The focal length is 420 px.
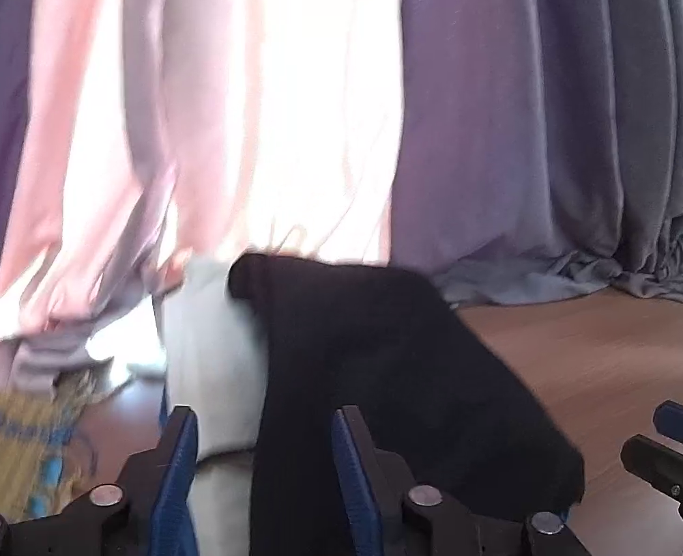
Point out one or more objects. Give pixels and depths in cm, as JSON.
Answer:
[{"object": "folded black pants", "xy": [379, 393], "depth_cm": 18.9}]

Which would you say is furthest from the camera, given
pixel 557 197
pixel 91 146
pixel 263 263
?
pixel 557 197

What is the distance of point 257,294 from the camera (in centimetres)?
21.9

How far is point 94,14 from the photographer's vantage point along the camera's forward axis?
0.283 meters

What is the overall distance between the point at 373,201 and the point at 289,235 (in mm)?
112

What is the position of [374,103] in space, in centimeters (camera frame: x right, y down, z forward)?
(3.7, -17.0, 38.5)

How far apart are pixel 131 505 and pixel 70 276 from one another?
42.4 cm

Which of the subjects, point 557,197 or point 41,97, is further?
point 557,197

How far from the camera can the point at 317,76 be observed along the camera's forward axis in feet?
1.257

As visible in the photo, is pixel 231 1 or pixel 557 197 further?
pixel 557 197

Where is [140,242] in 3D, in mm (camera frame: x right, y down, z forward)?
(-193, -37, 372)

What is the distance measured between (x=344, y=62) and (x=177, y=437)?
37.8 cm

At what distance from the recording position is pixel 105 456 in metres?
0.351

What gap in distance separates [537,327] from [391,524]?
1.966 ft

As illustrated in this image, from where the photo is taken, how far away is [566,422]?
41.6 cm

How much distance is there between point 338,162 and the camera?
0.414m

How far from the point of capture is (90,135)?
1.146 ft

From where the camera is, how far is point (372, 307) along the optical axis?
235mm
